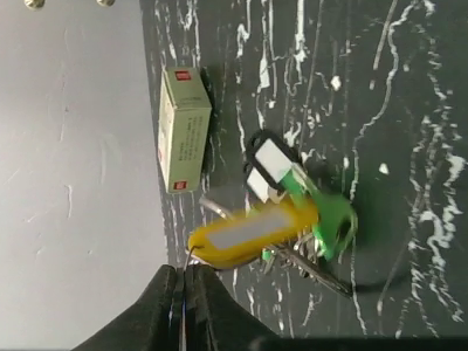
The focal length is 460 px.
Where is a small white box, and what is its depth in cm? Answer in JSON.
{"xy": [184, 105], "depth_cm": 37.2}
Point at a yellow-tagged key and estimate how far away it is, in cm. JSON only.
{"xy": [225, 243], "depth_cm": 15.8}
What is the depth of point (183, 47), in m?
0.451
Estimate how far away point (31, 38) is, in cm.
63.8
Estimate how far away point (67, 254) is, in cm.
76.6
